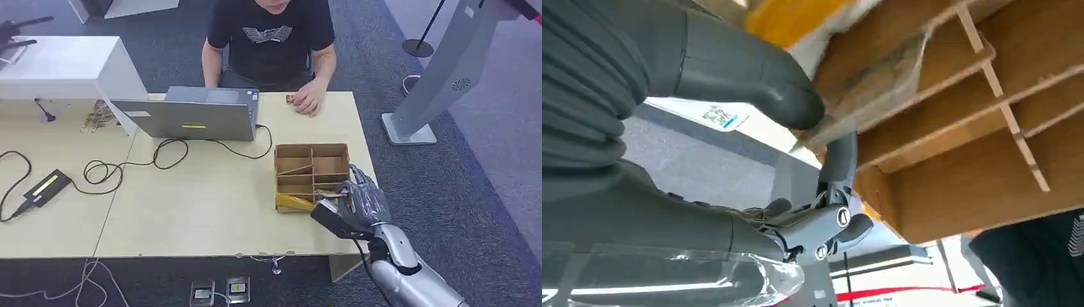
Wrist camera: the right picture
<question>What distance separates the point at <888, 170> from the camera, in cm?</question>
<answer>23.2cm</answer>
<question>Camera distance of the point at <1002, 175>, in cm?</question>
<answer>18.1cm</answer>
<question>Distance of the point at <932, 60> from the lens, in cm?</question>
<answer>13.2cm</answer>
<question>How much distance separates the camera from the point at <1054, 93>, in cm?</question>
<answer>13.3cm</answer>
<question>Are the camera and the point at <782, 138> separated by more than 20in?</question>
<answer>No</answer>
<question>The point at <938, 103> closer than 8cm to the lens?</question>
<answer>No</answer>
